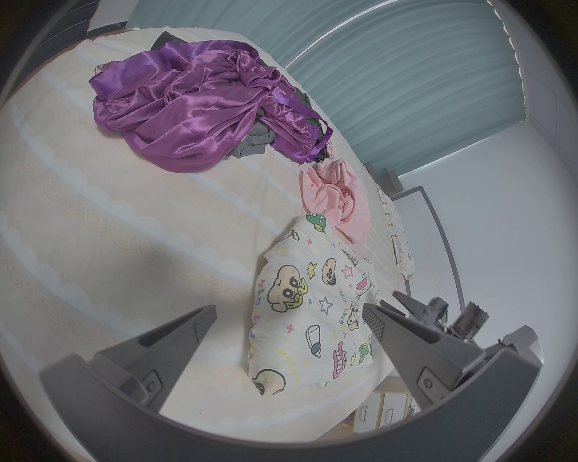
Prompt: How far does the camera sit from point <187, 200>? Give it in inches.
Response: 5.4 in

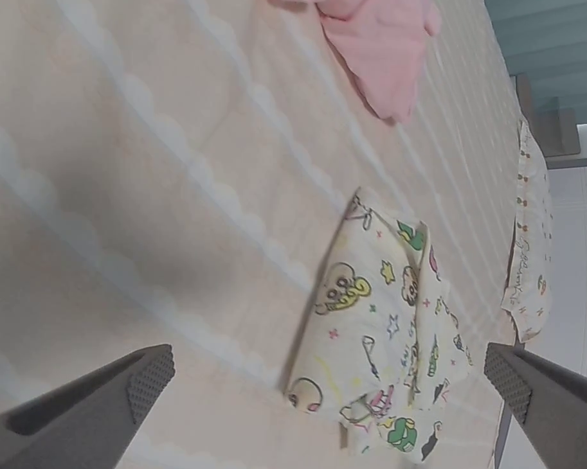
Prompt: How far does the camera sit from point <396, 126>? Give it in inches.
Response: 14.7 in

